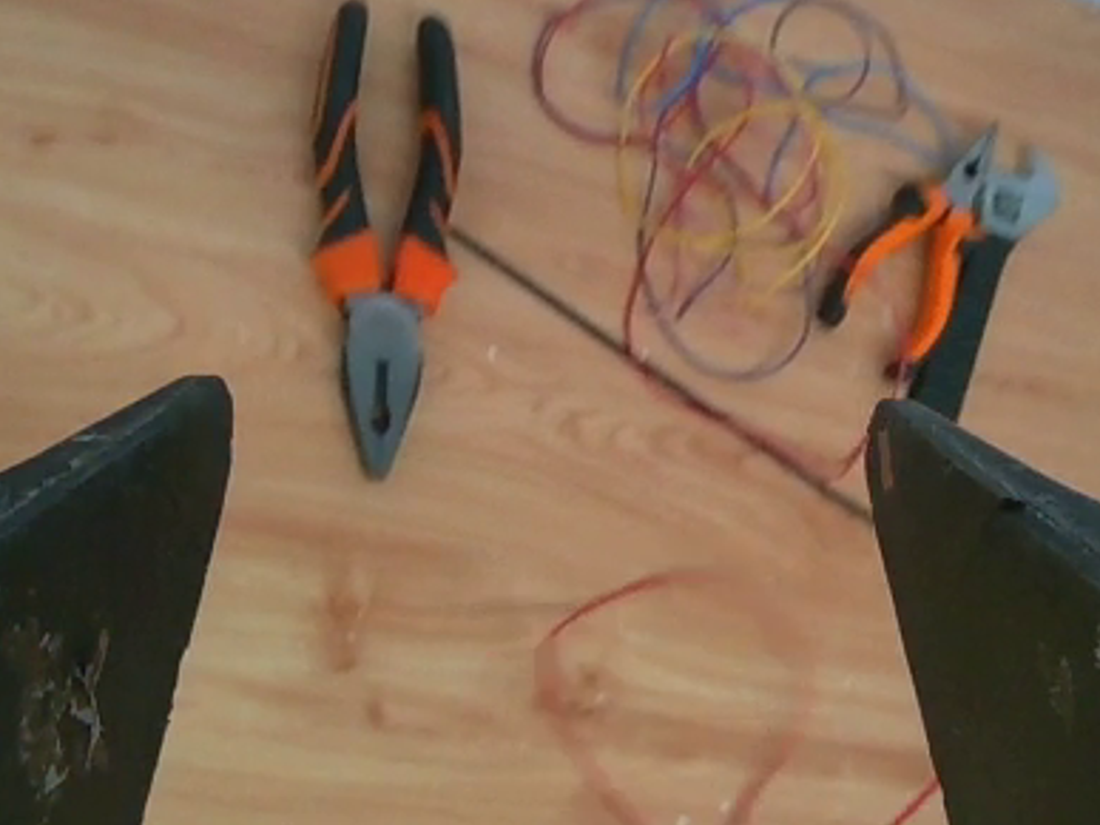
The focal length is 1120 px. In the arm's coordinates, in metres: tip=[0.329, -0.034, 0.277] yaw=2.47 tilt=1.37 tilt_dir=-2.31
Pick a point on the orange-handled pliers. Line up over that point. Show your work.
Orange-handled pliers: at (382, 348)
Where the gripper would land: (315, 672)
Error right in the image ≈ 0.009 m
Error up in the image ≈ 0.112 m
Image right, in the arm's axes = (cos(yaw), sin(yaw)) = (cos(2.47), sin(2.47)) = (-0.783, 0.622)
Image up, in the arm's axes = (-sin(yaw), cos(yaw)) = (-0.622, -0.783)
Move = error right × image right + error up × image up = 0.009 × (-0.783, 0.622) + 0.112 × (-0.622, -0.783) = (-0.077, -0.082) m
Target = tip + move = (0.329, -0.034) + (-0.077, -0.082) = (0.252, -0.116) m
Distance to move = √((-0.077)² + (-0.082)²) = 0.112 m
Lined up before the move (within 0.02 m)? 0.112 ≥ 0.02, so no
